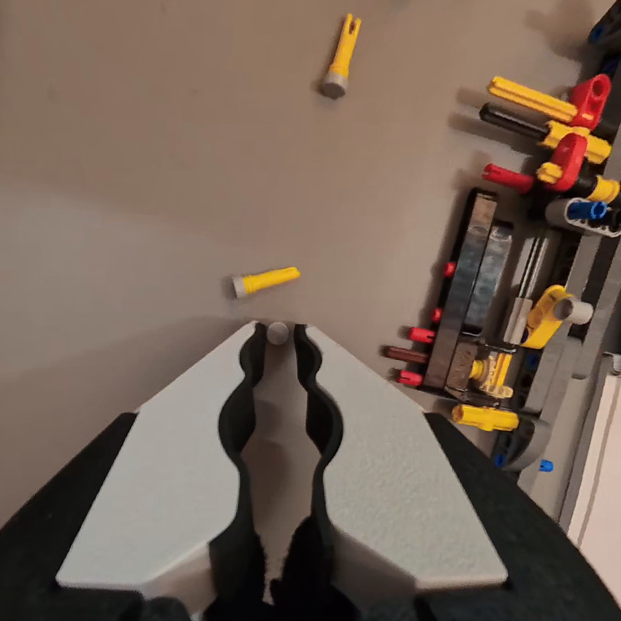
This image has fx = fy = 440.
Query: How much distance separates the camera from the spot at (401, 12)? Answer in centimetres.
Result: ~15.4 centimetres
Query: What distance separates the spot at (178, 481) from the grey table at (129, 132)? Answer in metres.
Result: ~0.112 metres
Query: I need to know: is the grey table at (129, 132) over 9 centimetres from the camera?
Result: yes
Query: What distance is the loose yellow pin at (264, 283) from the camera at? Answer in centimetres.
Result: ~14.6 centimetres
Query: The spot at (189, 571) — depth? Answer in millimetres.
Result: ~60 millimetres
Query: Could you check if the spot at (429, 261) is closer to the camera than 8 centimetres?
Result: no
